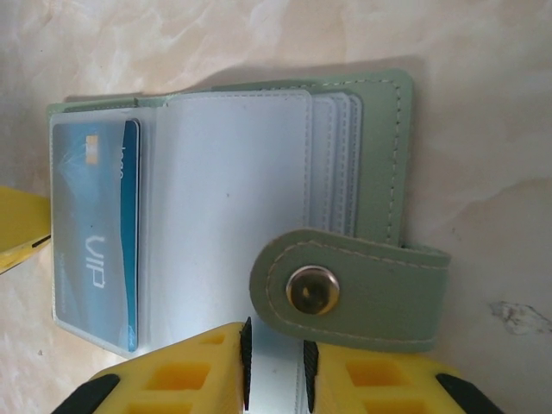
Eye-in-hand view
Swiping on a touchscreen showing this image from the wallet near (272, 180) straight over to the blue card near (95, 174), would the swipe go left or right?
Left
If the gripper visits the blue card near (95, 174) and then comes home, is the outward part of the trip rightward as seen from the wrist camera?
No
